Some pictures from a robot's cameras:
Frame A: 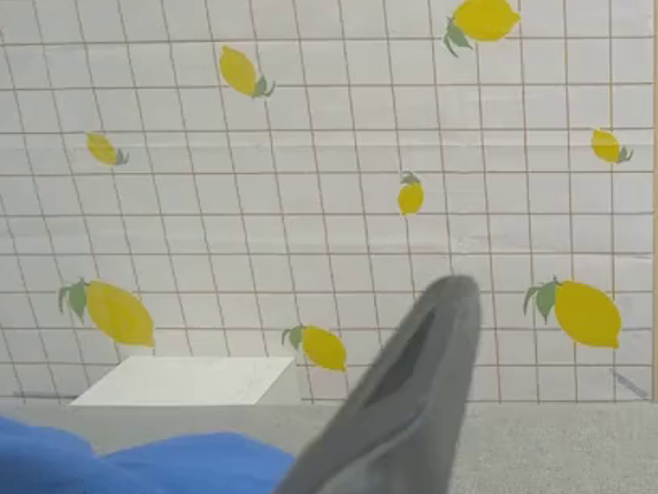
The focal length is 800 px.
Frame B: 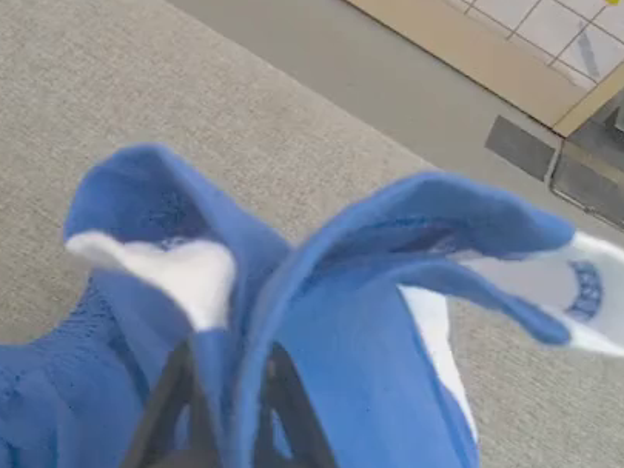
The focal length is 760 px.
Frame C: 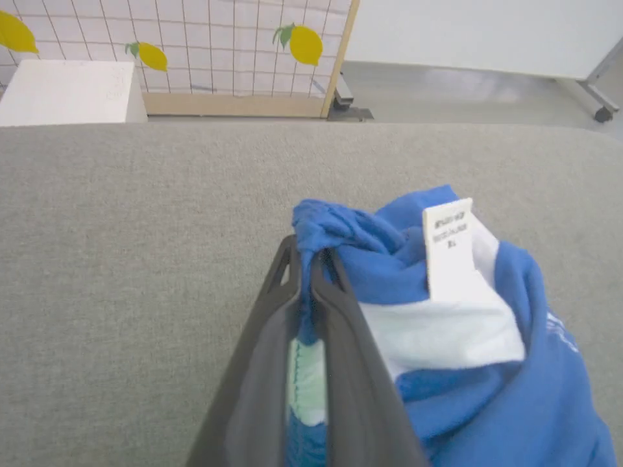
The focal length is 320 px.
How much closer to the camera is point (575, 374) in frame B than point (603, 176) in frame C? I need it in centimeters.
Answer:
7.8 cm
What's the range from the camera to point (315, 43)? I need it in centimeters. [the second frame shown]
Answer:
Around 82.2 cm
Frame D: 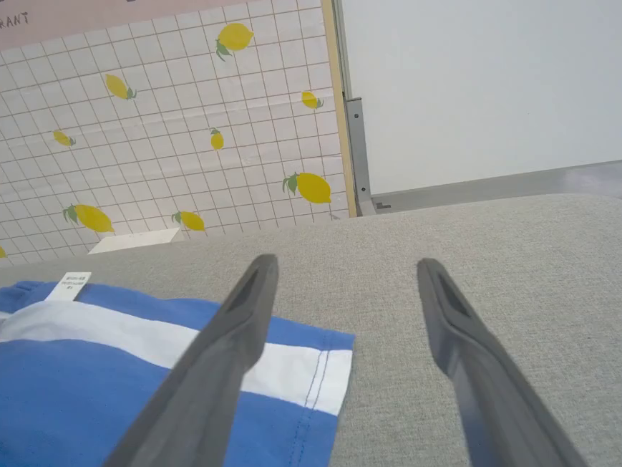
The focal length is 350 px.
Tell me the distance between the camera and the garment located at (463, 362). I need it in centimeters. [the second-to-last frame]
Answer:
Around 10.5 cm
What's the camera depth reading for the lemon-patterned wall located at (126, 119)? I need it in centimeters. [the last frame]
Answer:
Around 82.9 cm
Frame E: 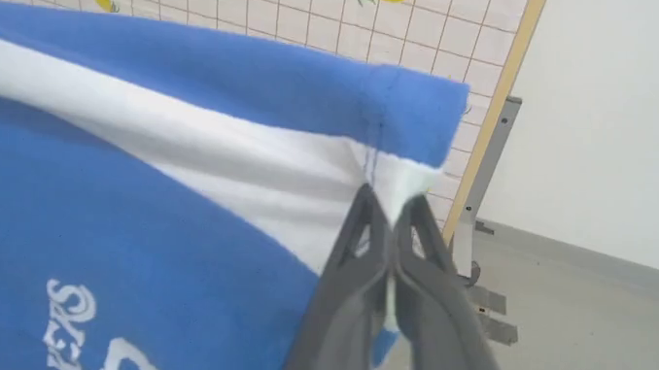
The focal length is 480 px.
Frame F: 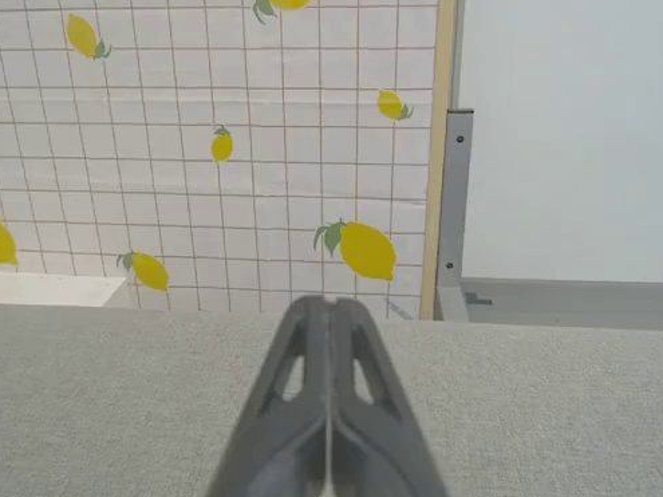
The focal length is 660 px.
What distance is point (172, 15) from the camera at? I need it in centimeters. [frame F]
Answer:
Around 85.3 cm
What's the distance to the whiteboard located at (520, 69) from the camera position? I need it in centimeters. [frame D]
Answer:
Around 87.9 cm
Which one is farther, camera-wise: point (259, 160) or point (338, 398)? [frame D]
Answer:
Point (259, 160)
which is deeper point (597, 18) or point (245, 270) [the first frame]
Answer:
Point (245, 270)
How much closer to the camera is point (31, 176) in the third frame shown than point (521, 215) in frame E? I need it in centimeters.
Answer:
76.4 cm
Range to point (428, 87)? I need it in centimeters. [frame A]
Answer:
Around 90.8 cm
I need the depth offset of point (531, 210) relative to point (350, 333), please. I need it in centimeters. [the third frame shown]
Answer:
Around 22.9 cm
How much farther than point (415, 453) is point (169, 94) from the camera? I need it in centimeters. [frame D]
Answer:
Around 62.9 cm
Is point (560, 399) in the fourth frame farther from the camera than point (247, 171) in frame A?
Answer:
No
